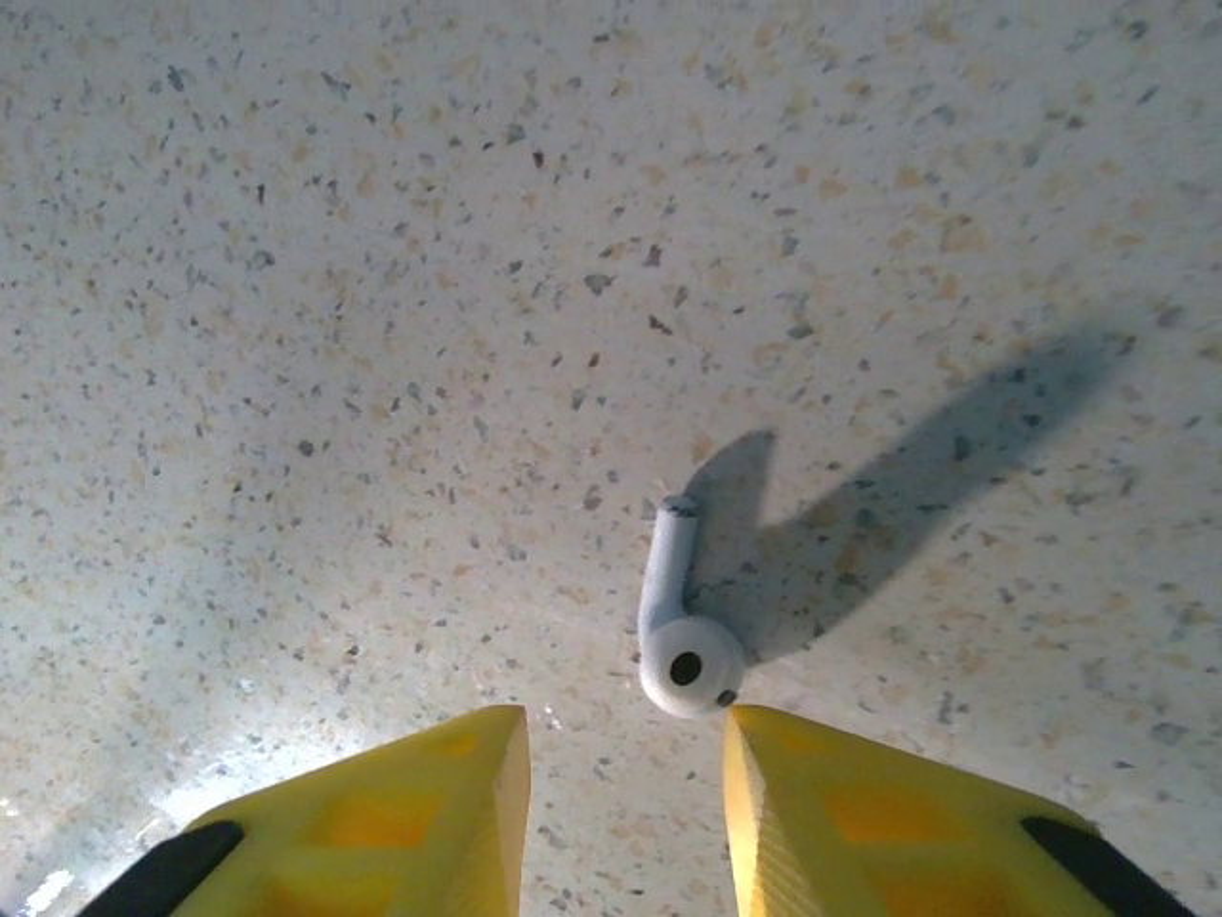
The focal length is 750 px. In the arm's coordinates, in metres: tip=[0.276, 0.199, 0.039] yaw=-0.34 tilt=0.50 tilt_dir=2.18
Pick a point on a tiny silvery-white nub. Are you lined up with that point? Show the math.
Tiny silvery-white nub: at (694, 663)
Going straight down, the gripper lands at: (691, 662)
Gap right in the image ≈ 0.000 m
Gap up in the image ≈ 0.000 m
Image right, in the arm's axes = (cos(yaw), sin(yaw)) = (cos(-0.34), sin(-0.34)) = (0.943, -0.333)
Image up, in the arm's axes = (-sin(yaw), cos(yaw)) = (0.333, 0.943)
Move = gap right × image right + gap up × image up = 0.000 × (0.943, -0.333) + 0.000 × (0.333, 0.943) = (0.000, 0.000) m
Goal = tip + move = (0.276, 0.199) + (0.000, 0.000) = (0.276, 0.199) m
Distance to move = √(0.000² + 0.000²) = 0.000 m
Lined up (within 0.02 m)? 0.000 < 0.02, so yes
